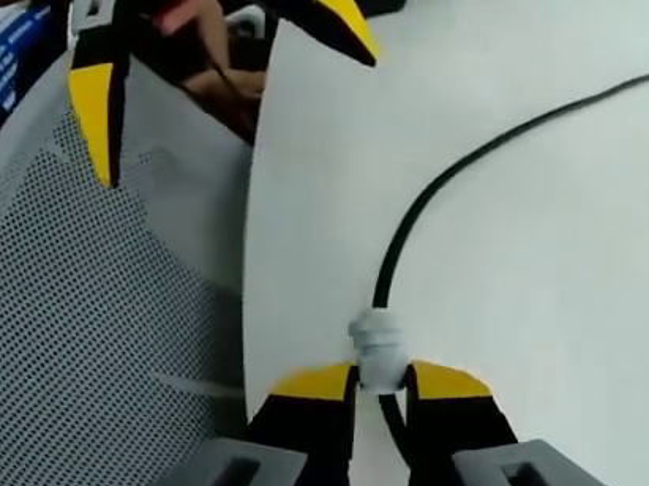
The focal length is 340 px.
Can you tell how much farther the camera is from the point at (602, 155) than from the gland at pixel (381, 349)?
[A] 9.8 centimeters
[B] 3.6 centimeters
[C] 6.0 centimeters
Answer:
[C]
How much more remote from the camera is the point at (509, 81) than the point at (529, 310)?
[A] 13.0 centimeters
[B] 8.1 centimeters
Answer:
[B]
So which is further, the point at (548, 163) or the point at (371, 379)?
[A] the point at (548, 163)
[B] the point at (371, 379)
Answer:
[A]
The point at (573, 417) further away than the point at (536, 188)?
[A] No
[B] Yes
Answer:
[A]
